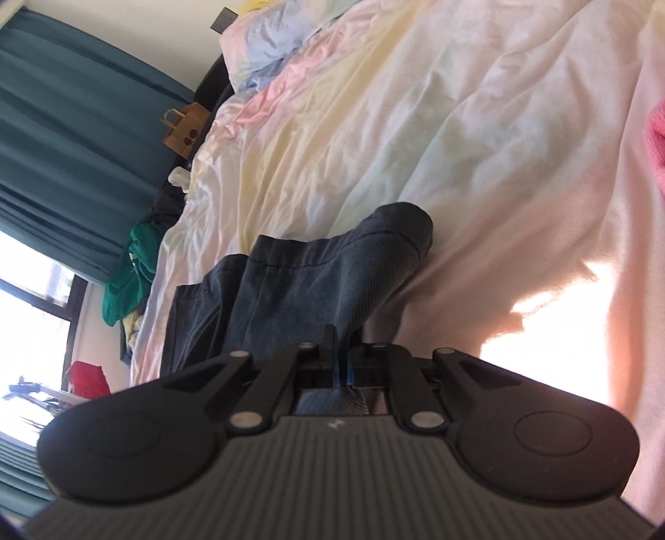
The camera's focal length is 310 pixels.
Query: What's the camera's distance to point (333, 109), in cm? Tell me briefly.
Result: The range from the camera to point (333, 109) is 32.8 cm.
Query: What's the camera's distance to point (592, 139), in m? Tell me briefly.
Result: The distance between the lens and point (592, 139) is 0.121 m.
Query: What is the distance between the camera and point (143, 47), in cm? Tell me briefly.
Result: The distance from the camera to point (143, 47) is 125.0 cm.
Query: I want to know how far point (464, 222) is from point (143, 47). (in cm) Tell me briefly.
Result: A straight line from point (464, 222) to point (143, 47) would be 205.7 cm long.
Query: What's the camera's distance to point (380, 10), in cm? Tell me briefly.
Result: Point (380, 10) is at a depth of 36.5 cm.
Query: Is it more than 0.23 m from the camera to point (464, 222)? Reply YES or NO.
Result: NO
